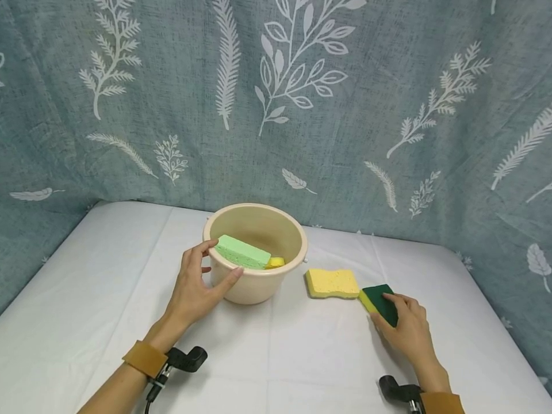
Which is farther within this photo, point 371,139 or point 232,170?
point 232,170

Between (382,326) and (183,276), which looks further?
(382,326)

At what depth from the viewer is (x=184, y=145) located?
24.80 inches

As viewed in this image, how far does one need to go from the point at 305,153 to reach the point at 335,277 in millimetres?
313

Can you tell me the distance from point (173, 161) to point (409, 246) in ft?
2.297

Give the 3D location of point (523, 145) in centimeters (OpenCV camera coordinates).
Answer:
(46.6, -13.0, 56.1)

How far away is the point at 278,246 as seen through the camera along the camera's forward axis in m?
0.603

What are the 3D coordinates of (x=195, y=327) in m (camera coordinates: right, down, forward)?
(-0.147, 0.245, 0.513)

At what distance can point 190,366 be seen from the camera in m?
0.406

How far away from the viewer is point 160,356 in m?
0.368

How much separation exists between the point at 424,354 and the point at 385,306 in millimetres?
138

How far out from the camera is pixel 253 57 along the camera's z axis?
0.476m

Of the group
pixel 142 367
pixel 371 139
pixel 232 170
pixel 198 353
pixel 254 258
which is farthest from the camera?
pixel 232 170

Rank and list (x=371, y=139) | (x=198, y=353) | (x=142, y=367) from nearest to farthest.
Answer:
(x=142, y=367)
(x=198, y=353)
(x=371, y=139)

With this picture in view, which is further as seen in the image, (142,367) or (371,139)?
(371,139)

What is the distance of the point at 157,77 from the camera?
0.516m

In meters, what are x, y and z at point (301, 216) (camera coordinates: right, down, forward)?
(0.068, 0.029, 0.793)

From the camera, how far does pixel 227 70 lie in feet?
1.681

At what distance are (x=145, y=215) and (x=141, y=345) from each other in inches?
18.04

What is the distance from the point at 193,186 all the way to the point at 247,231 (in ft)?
0.722

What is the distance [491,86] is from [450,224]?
42.1cm

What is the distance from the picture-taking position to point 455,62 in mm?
520

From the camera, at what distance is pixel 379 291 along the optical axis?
64.1 cm
